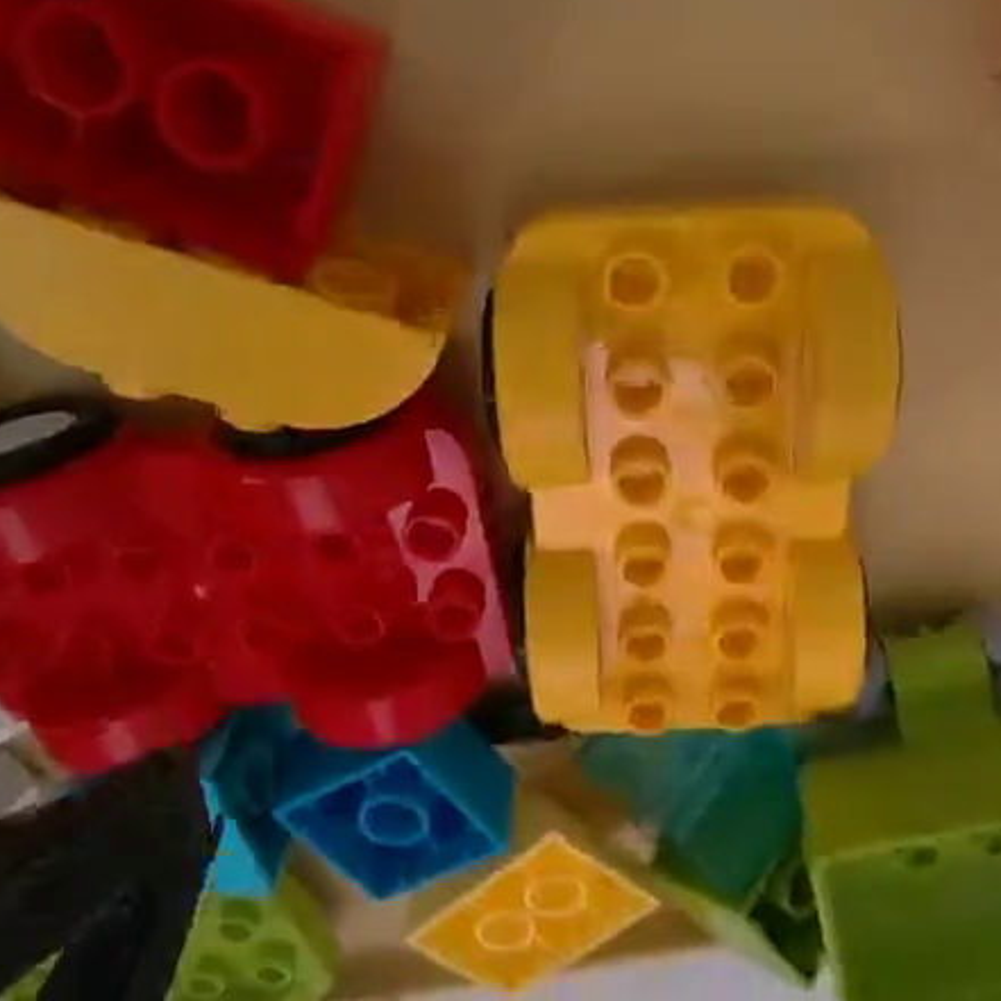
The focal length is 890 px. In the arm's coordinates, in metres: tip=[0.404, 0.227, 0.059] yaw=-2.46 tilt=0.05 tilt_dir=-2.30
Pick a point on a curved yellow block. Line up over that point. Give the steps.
Curved yellow block: at (187, 316)
Going straight down, the gripper lands at: (625, 533)
Error right in the image ~ -0.058 m
Error up in the image ~ 0.040 m
Image right, in the arm's axes = (cos(yaw), sin(yaw)) = (cos(-2.46), sin(-2.46)) = (-0.777, -0.630)
Image up, in the arm's axes = (-sin(yaw), cos(yaw)) = (0.630, -0.777)
Move = error right * image right + error up * image up = -0.058 * (-0.777, -0.630) + 0.040 * (0.630, -0.777) = (0.070, 0.005) m
Goal = tip + move = (0.404, 0.227) + (0.070, 0.005) = (0.474, 0.232) m
Length of the move = sqrt(0.070**2 + 0.005**2) = 0.070 m
Lined up already (within 0.02 m)? 0.070 >= 0.02, so no
